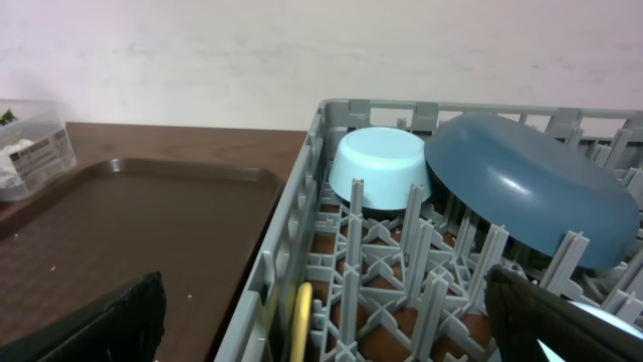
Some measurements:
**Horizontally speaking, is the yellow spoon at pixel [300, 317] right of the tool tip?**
No.

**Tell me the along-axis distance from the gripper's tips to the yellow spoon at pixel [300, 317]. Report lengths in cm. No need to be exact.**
11 cm along the approach axis.

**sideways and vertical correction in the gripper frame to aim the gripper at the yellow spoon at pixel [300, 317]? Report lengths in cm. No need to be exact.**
Move 1 cm left and 12 cm down.

